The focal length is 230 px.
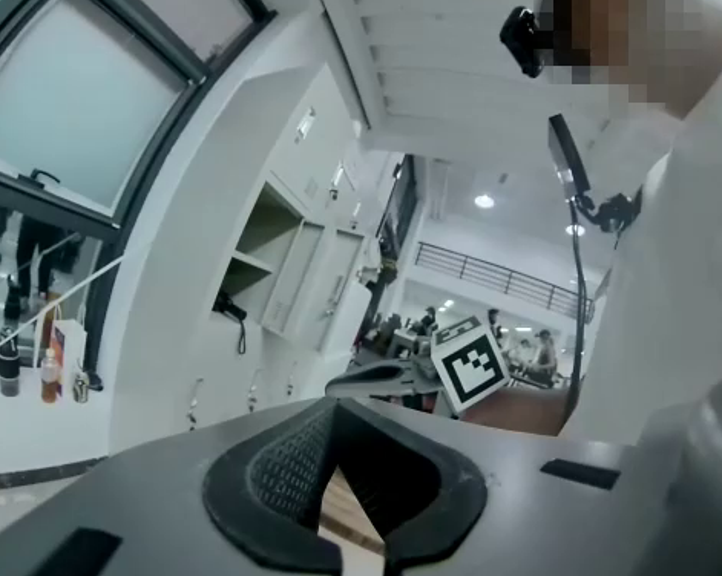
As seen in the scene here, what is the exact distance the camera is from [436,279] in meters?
6.525

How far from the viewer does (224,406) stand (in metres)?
0.683

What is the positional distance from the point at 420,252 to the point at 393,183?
3.845 metres

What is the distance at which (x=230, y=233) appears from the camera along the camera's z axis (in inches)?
20.64

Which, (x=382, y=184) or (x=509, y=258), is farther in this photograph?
(x=509, y=258)

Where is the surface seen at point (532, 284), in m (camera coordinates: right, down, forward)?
(4.803, -0.096, 5.829)

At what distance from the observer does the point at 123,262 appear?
683 millimetres

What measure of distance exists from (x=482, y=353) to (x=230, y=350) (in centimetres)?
69.6

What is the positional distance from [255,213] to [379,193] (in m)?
2.209

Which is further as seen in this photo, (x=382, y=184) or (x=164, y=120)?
(x=382, y=184)

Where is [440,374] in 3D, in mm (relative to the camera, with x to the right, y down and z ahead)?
(75, 80, 205)

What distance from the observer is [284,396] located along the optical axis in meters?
1.096

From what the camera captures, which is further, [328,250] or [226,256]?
[328,250]

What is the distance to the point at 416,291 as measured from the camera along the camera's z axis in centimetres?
660.4

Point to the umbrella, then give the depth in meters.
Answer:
(230, 307), 0.676 meters

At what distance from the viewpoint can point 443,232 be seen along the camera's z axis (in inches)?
258.07

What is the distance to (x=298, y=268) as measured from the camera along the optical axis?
77.6 centimetres

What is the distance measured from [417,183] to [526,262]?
3.723 metres
